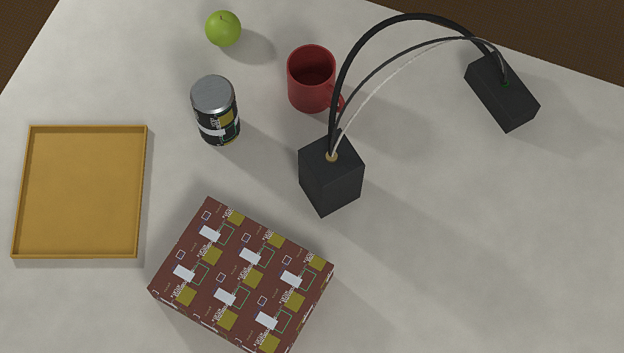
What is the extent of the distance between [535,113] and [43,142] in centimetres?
78.6

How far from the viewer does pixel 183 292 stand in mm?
1127

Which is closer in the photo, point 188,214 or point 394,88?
point 188,214

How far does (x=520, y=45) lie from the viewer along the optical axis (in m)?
2.21

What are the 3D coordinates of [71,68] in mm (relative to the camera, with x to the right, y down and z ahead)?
(-400, -181, 1329)

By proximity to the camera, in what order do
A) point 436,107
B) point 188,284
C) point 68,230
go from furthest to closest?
1. point 436,107
2. point 68,230
3. point 188,284

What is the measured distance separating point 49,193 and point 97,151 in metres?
0.10

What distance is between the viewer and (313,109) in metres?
1.28

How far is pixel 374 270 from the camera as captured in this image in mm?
1198

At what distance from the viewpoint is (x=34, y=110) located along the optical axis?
129.8cm

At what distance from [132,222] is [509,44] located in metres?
1.36

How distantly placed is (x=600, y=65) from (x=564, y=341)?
1240 millimetres

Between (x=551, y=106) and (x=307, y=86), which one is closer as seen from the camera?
(x=307, y=86)

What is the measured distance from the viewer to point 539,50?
2208 millimetres

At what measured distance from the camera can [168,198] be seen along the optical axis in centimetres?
124.1

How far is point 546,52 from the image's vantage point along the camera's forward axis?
220.5cm

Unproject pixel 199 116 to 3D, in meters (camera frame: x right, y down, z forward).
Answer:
(-0.167, -0.089, 1.188)
